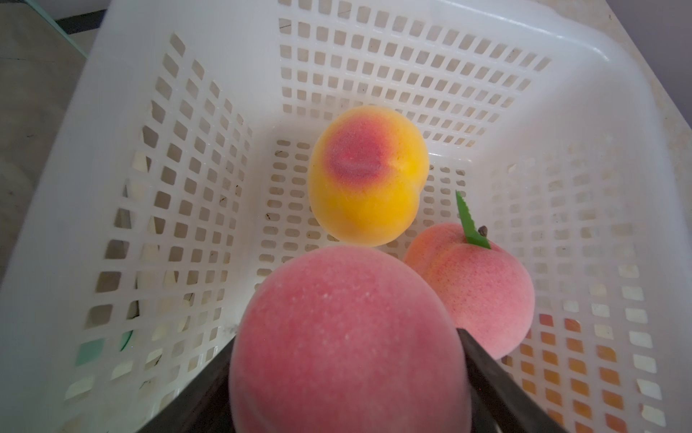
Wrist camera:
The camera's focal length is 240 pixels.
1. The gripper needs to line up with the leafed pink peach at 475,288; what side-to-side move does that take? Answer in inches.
I'd say 2.5 inches to the right.
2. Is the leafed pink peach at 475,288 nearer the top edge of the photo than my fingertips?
Yes.
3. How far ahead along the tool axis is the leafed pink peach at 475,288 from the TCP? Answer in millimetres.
The leafed pink peach at 475,288: 29 millimetres.
